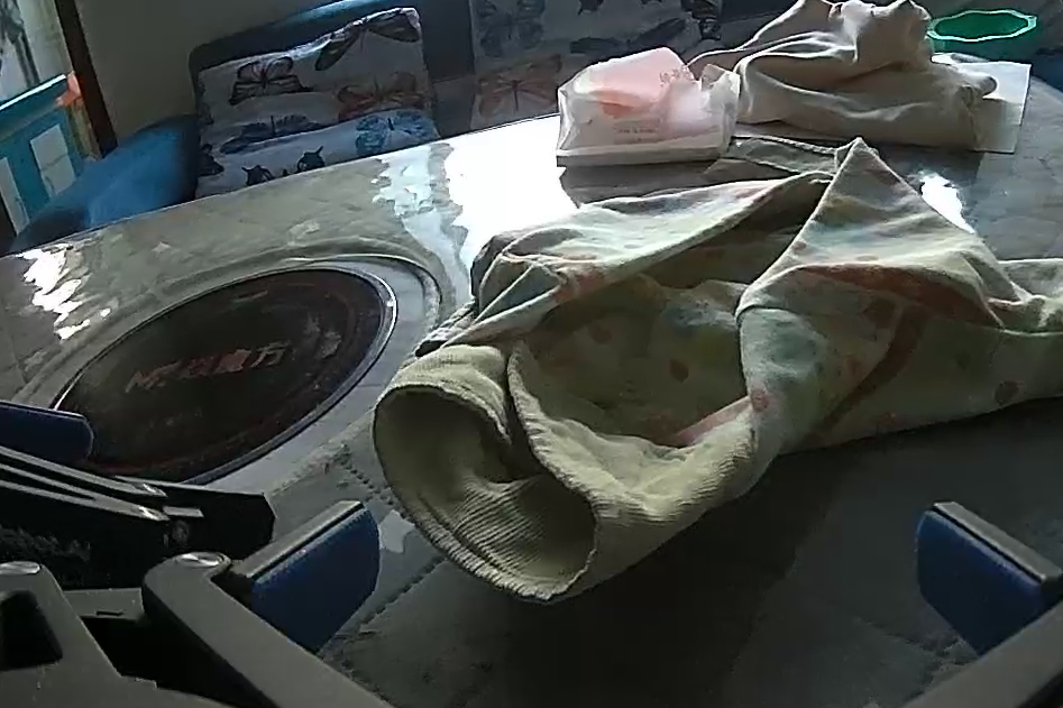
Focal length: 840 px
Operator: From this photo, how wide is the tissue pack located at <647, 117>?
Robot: Around 79 mm across.
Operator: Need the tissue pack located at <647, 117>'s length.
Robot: 129 mm.
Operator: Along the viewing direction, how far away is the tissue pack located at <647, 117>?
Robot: 563 mm from the camera.
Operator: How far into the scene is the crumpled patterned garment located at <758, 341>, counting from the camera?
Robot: Somewhere near 282 mm.
